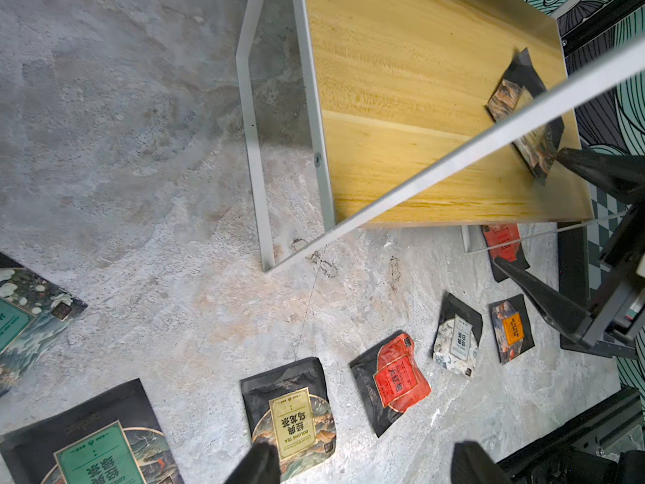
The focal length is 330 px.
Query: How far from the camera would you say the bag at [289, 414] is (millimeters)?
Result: 301 mm
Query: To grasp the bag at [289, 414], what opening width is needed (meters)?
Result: 0.076 m
